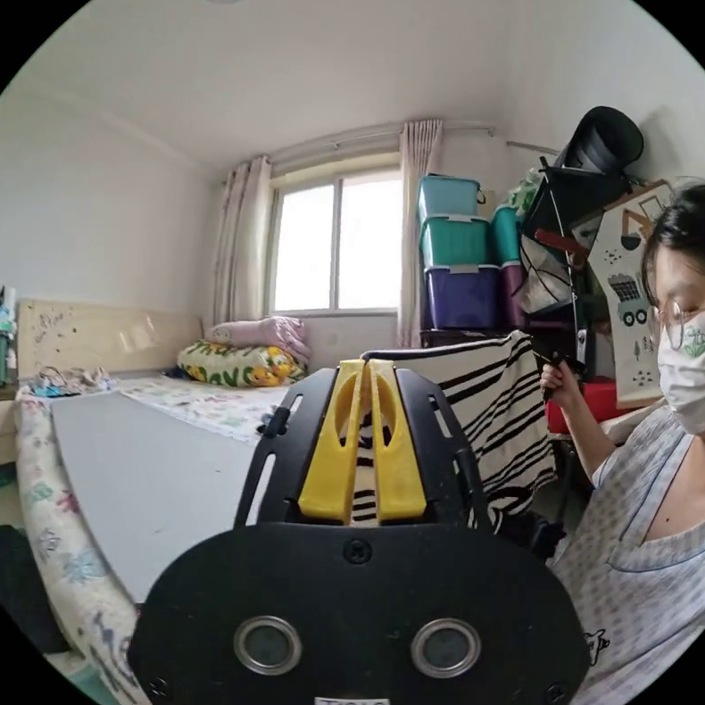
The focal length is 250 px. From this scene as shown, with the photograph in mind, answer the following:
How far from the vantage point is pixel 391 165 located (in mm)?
2673

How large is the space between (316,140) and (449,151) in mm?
1828

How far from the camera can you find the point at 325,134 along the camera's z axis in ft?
8.764

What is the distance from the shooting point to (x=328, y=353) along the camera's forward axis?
2815 mm

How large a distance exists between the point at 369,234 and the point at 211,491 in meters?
2.929

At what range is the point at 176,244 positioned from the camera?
113.20 inches

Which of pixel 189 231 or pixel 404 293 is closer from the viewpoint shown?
pixel 404 293

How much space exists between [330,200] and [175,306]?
8.466 ft

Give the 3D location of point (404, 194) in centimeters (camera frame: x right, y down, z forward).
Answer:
(52.7, -164.0, 227.5)

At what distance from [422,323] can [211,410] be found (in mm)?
1754

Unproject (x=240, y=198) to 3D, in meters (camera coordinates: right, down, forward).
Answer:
(-1.623, -2.196, 3.004)

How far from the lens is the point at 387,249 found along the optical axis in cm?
270.0

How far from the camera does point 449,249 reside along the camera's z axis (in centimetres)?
164.1

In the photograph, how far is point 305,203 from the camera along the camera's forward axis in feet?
10.237

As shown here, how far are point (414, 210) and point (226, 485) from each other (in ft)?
8.666

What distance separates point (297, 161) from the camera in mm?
2937

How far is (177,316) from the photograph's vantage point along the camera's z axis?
2999 mm

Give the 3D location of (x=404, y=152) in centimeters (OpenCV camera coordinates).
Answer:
(56.2, -226.6, 226.3)

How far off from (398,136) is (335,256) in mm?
1785
